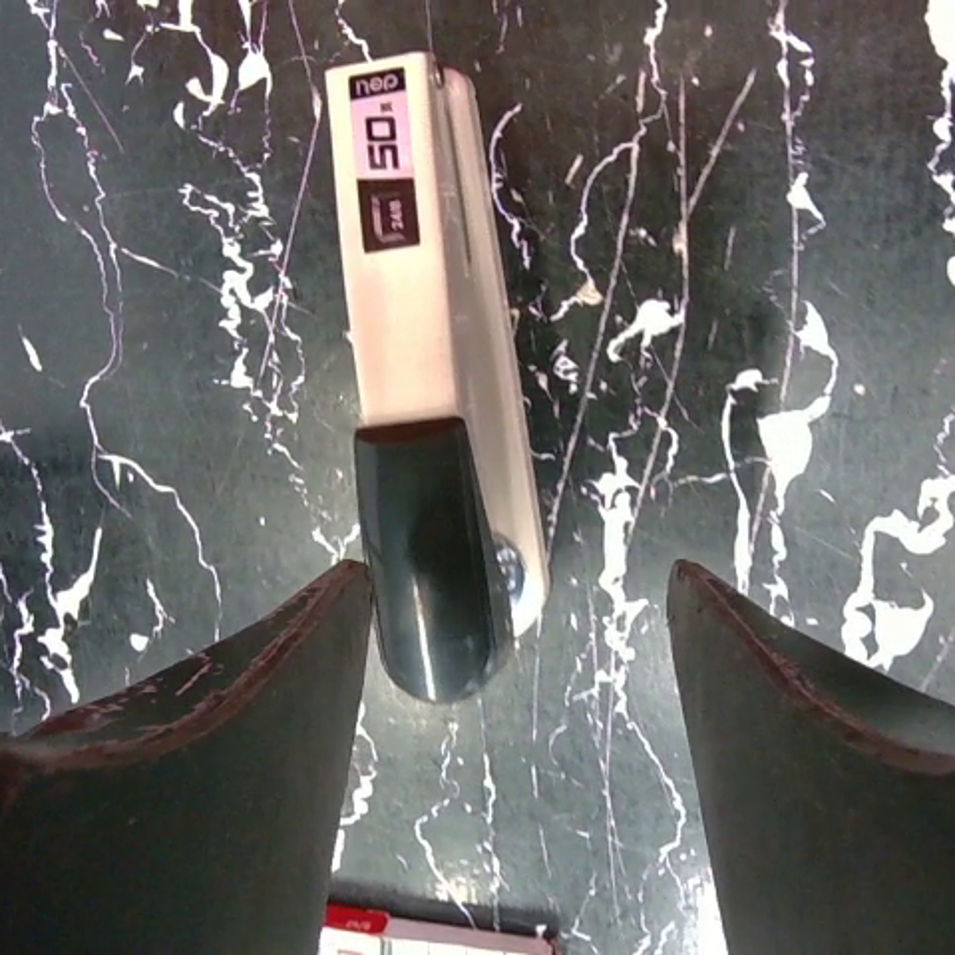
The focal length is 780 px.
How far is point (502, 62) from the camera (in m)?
0.196
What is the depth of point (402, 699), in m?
0.244
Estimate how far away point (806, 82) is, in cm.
18.8
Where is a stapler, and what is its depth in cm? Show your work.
Position in the image: (446, 486)
Edges: (384, 59), (474, 692)
Size in the image = √((474 − 384)² + (692 − 59)²) = 639 px
Real size ≈ 14.0 cm
Depth = focal length × real size / size in the image = 780 × 14.0 / 639 = 17.1 cm
